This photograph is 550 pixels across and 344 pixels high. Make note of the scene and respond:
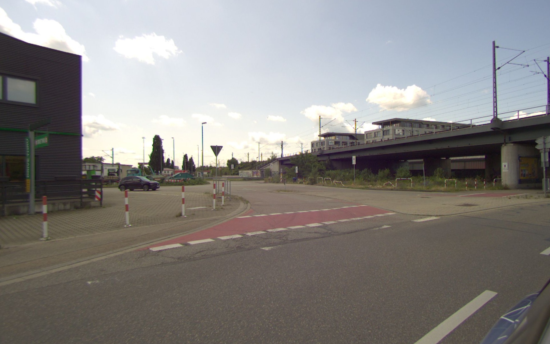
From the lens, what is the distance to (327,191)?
2622 centimetres

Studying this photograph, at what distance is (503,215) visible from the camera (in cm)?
1054

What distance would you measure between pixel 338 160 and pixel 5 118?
6675cm

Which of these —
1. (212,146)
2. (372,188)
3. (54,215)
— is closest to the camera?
(54,215)

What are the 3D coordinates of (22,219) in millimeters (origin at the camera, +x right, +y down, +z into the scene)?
(-8806, 1581, 10287)

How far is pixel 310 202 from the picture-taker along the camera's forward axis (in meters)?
15.5

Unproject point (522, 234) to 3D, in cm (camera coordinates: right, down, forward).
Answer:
(610, 147, 744)

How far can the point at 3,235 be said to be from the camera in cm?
782

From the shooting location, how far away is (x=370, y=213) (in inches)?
434

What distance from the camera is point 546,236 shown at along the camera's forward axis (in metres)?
7.11

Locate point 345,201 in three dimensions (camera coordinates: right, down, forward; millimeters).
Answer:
(3847, 1545, 16426)

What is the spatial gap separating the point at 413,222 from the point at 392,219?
0.74 meters

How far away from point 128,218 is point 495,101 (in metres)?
36.4

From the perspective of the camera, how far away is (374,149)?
5630 centimetres

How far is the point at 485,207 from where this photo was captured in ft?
41.6

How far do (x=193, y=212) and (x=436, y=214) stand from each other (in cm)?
874

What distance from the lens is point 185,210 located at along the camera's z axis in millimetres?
11895

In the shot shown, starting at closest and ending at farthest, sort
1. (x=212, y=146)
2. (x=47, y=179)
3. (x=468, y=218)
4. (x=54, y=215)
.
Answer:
(x=468, y=218), (x=54, y=215), (x=47, y=179), (x=212, y=146)

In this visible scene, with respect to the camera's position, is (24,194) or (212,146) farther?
(212,146)

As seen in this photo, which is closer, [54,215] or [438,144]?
[54,215]

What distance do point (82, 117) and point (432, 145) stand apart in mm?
43030

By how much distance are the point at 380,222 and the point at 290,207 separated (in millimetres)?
5019

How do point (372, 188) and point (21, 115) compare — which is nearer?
point (21, 115)
